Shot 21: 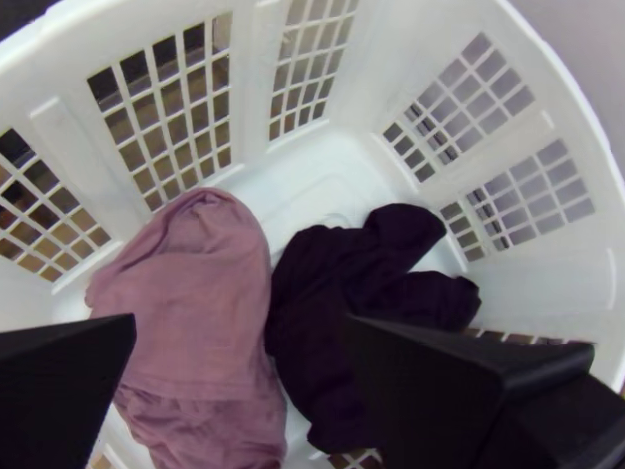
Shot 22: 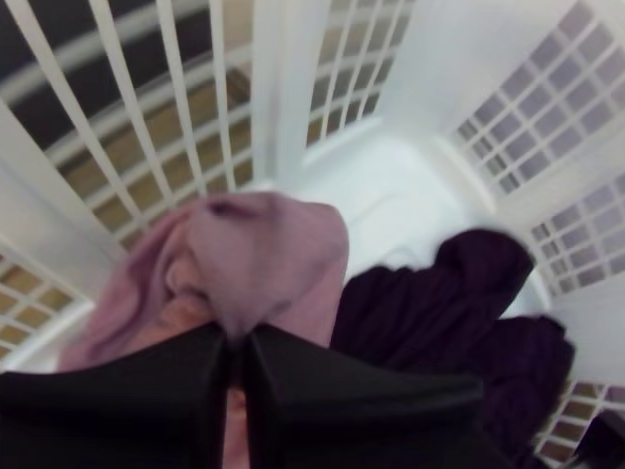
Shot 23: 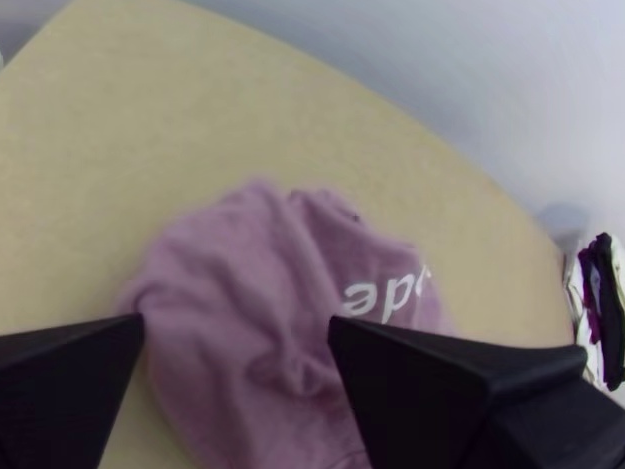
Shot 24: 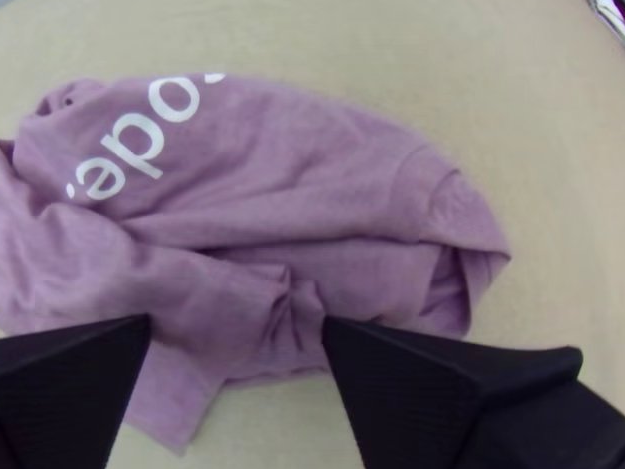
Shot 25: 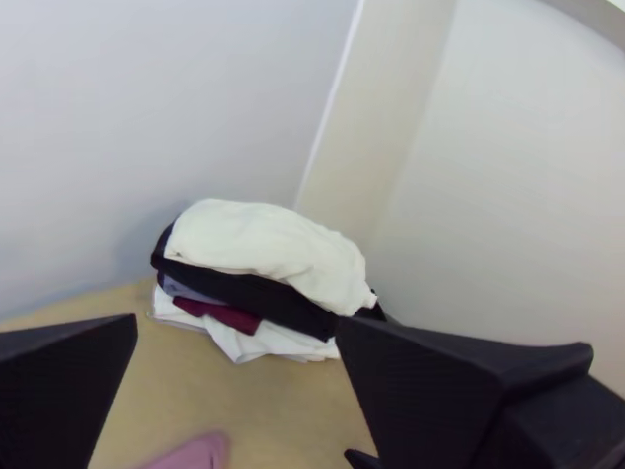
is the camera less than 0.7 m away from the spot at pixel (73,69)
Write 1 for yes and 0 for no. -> 1
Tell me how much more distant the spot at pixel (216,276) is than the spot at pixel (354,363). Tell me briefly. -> 0.384 m behind.
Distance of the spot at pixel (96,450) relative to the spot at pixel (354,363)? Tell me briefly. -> About 0.392 m.
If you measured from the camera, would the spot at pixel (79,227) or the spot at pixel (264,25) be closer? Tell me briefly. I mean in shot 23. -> It's the spot at pixel (79,227).
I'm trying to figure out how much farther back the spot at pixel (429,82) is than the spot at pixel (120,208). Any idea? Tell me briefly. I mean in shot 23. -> Roughly 0.280 m farther from the camera.
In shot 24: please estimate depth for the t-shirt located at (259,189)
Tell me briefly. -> Its depth is about 0.124 m.
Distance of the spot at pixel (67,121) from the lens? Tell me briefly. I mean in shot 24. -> The camera is 0.106 m from the spot at pixel (67,121).
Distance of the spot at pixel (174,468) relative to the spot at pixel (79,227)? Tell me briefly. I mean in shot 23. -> 0.141 m or so.
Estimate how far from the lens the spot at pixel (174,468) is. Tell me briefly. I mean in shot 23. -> 0.137 m, roughly.
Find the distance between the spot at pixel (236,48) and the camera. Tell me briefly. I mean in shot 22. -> Approximately 0.133 m.
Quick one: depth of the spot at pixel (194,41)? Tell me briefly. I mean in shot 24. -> Approximately 0.202 m.
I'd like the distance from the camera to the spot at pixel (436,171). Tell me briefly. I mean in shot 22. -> Looks like 0.312 m.
